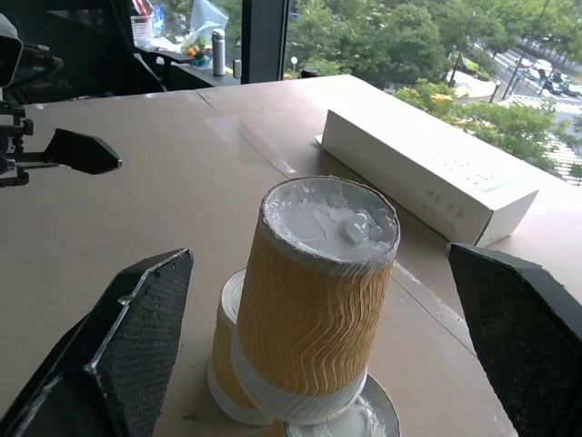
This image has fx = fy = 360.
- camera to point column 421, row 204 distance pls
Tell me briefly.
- Roughly 41.6 cm from the viewpoint.
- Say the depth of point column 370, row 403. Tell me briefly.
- 18.3 cm or so.
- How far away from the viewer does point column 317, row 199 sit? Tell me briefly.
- Somewhere near 15.5 cm.
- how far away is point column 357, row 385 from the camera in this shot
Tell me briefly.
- Estimated at 17.1 cm.
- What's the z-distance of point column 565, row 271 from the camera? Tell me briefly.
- I'd estimate 35.7 cm.
